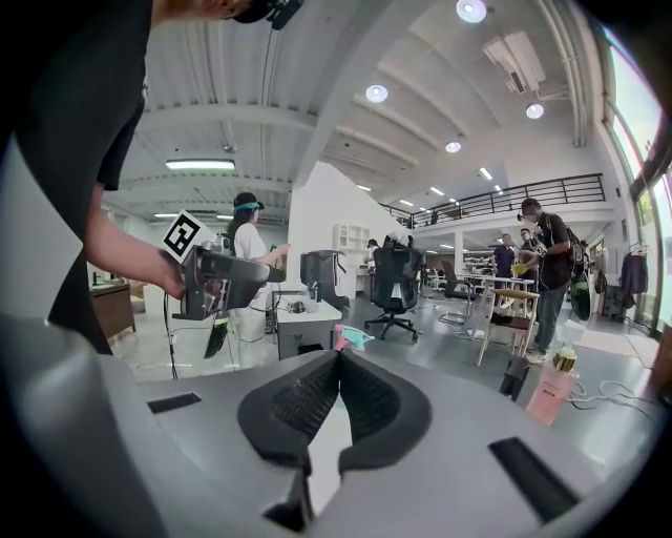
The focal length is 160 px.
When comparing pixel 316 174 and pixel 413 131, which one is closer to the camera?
pixel 316 174

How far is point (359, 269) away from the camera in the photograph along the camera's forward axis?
14.471 ft

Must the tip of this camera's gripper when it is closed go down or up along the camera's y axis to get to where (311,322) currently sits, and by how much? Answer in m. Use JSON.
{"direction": "down", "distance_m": 0.281}

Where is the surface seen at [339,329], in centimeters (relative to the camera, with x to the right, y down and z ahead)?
(0.4, 12.4, 32.3)

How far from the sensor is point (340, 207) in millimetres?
4040

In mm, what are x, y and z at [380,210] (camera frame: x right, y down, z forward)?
(1301, -1820, 4586)

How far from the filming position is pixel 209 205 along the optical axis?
393.3 centimetres

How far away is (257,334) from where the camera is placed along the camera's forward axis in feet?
3.501

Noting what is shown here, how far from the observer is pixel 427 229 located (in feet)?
20.957

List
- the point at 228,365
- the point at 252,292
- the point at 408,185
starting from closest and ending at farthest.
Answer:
the point at 252,292 → the point at 228,365 → the point at 408,185

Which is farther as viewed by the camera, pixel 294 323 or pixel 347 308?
pixel 347 308

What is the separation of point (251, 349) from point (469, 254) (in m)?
7.547

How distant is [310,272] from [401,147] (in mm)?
6790

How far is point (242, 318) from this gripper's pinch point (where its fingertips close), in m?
1.150

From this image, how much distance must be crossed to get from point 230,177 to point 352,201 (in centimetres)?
307.6

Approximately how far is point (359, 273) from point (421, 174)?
6176mm

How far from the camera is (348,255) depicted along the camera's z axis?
4.218m

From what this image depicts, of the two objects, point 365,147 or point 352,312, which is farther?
point 365,147

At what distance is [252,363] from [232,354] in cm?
91.2

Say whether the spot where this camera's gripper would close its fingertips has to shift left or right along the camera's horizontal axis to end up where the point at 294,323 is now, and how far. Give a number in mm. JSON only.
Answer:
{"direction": "left", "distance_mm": 262}

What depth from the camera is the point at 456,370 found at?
1.021m

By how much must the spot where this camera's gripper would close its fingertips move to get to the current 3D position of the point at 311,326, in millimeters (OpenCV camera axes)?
(-165, 310, 886)

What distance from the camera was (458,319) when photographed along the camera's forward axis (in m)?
2.246

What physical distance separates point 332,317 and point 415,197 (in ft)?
30.901

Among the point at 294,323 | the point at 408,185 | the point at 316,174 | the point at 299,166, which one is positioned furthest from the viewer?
the point at 408,185

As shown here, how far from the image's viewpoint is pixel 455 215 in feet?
18.231

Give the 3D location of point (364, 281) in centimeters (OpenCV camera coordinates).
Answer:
(79.0, 31.4, 460.2)
